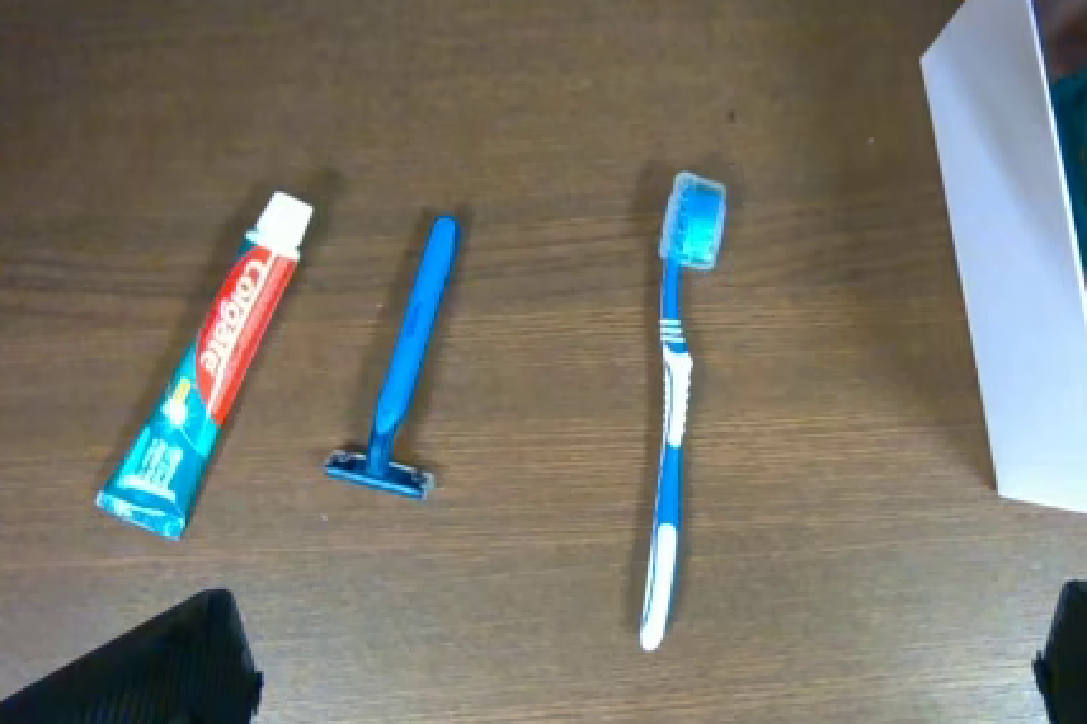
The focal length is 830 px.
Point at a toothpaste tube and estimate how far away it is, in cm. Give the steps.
Location: (148, 494)
Edges: (134, 525), (298, 198)
Apparent size = sqrt((298 - 134)^2 + (525 - 198)^2) = 366 px
True size: about 14.3 cm
Depth = focal length * true size / apparent size = 830 * 14.3 / 366 = 32.4 cm
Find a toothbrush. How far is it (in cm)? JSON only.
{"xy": [694, 214], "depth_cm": 33.3}
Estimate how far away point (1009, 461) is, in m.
0.322
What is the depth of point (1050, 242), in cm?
26.2
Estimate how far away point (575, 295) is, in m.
0.344
